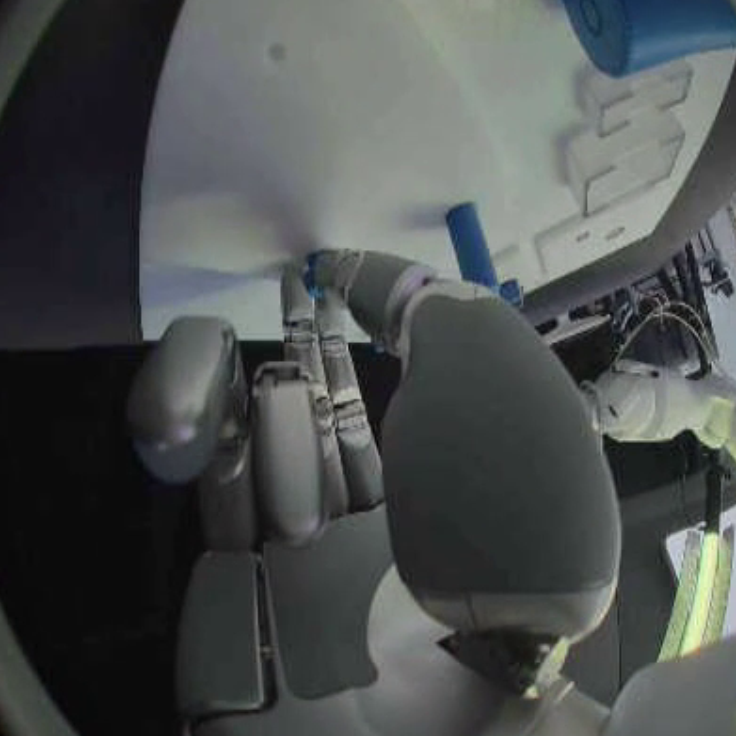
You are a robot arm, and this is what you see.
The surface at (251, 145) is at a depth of 6.7 cm.
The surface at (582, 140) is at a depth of 7.8 cm.
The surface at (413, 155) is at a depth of 8.8 cm.
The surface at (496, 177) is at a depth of 10.5 cm.
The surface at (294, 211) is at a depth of 10.0 cm.
